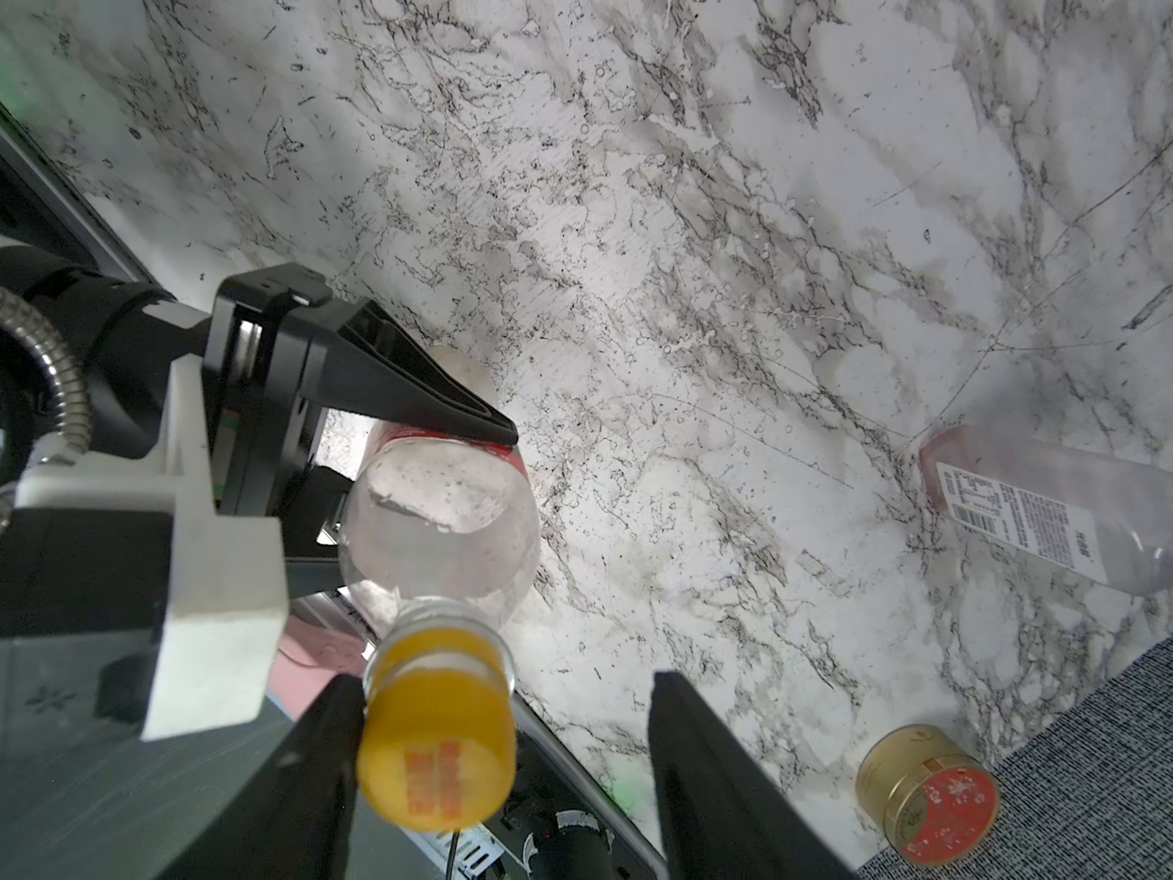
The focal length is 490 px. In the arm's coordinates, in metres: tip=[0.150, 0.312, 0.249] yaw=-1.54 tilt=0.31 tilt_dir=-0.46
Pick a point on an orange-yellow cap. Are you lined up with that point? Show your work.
Orange-yellow cap: at (438, 754)
Where the gripper would land: (518, 708)
Offset right in the picture ≈ -0.015 m
Offset up in the picture ≈ 0.000 m
Picture right, in the arm's axes = (cos(yaw), sin(yaw)) = (cos(-1.54), sin(-1.54)) = (0.031, -1.000)
Picture up, in the arm's axes = (-sin(yaw), cos(yaw)) = (1.000, 0.031)
Move = offset right × picture right + offset up × picture up = -0.015 × (0.031, -1.000) + 0.000 × (1.000, 0.031) = (0.000, 0.015) m
Target = tip + move = (0.150, 0.312) + (0.000, 0.015) = (0.150, 0.327) m
Length of the move = √(0.000² + 0.015²) = 0.015 m
Lined up (within 0.02 m)? 0.015 < 0.02, so yes
